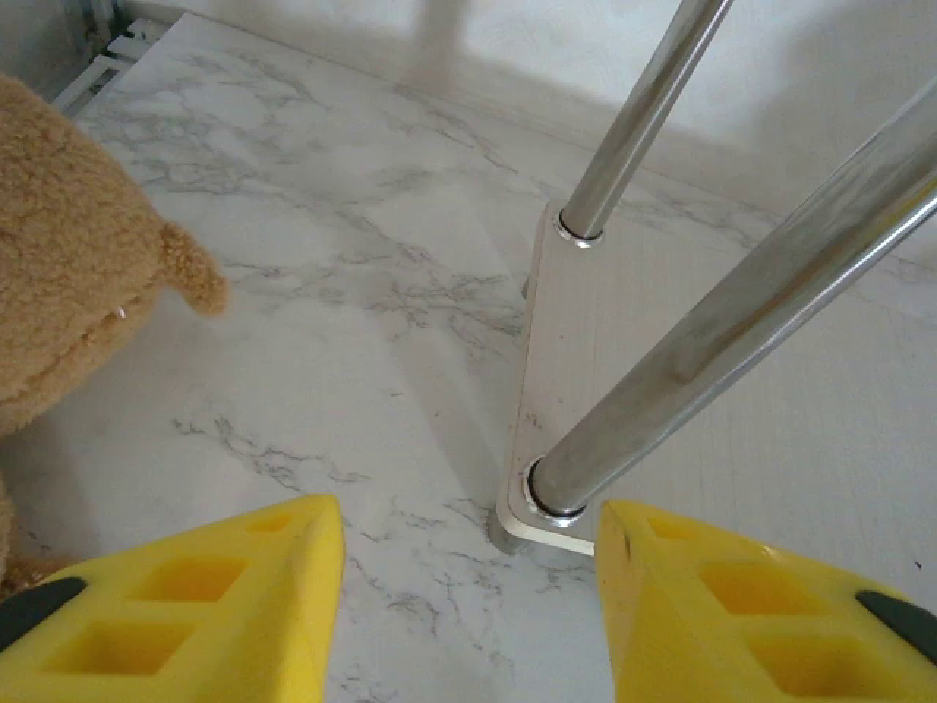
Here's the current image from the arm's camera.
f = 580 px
Measure how far the brown teddy bear at 73,279 is from the gripper's fingertips.
=> 0.203 m
